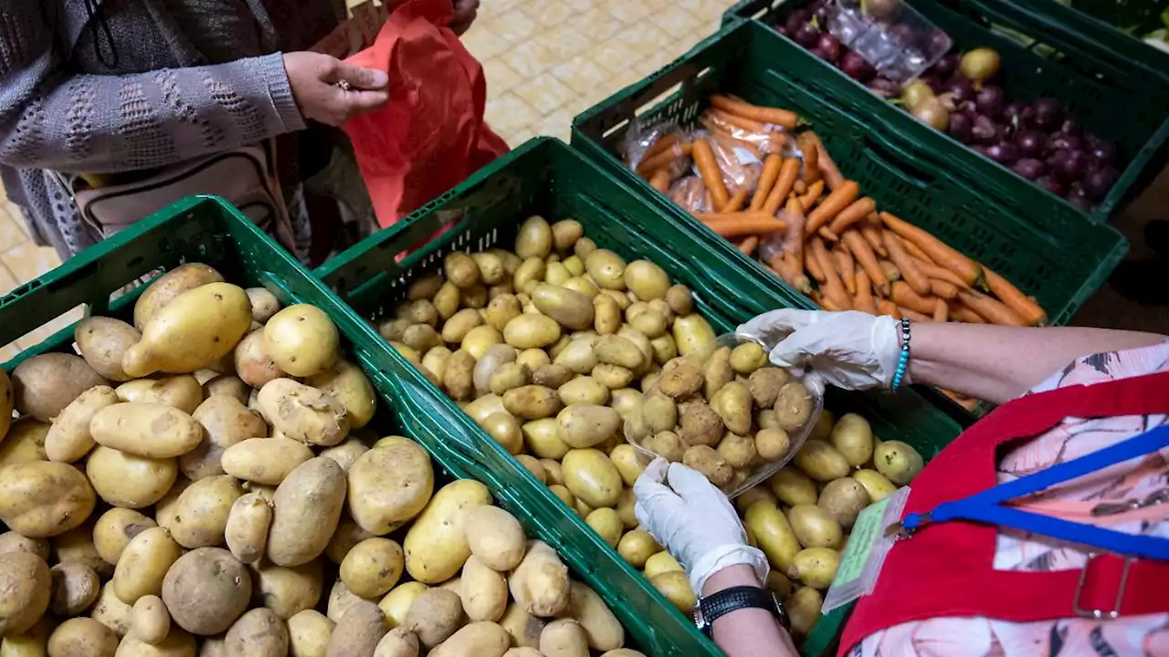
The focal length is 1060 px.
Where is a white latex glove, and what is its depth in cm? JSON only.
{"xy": [830, 345], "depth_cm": 82.8}
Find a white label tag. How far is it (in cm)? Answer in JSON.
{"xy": [865, 551], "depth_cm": 67.7}
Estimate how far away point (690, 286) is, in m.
0.970
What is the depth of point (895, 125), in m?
1.130
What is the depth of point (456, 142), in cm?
100.9
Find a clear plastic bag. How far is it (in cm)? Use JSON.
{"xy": [727, 410], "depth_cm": 82.0}
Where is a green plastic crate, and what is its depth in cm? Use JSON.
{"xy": [868, 161], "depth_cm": 118.2}
